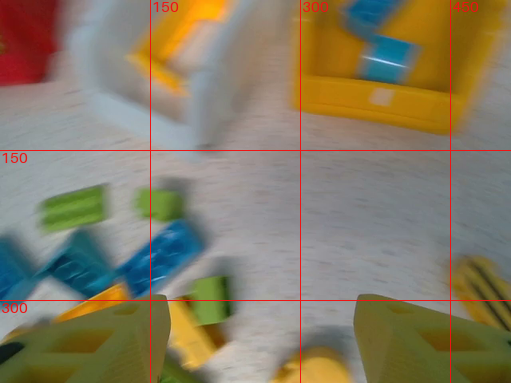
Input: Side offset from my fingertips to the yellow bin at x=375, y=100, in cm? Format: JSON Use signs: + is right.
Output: {"right_cm": 8.2}
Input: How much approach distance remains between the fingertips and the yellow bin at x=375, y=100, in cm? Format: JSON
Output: {"result_cm": 15.9}
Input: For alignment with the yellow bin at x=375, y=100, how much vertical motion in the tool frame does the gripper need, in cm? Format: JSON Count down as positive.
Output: {"down_cm": -3.5}
